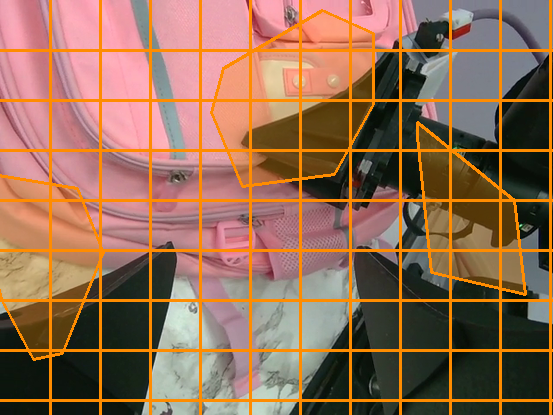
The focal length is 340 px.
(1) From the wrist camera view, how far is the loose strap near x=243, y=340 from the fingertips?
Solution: 18.5 cm
